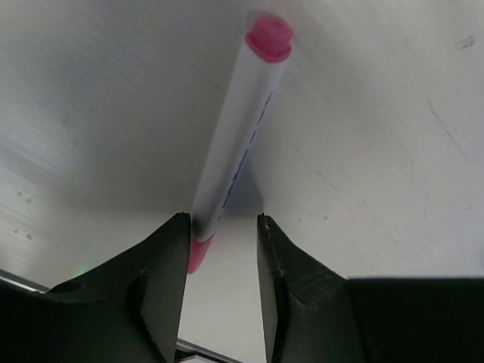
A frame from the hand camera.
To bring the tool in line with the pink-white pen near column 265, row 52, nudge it right.
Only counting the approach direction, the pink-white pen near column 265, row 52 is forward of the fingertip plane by 0.9 centimeters.
